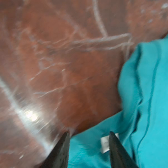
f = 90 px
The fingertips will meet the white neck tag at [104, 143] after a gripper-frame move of 1.8 cm to the right, 1.0 cm down and 0.1 cm forward.
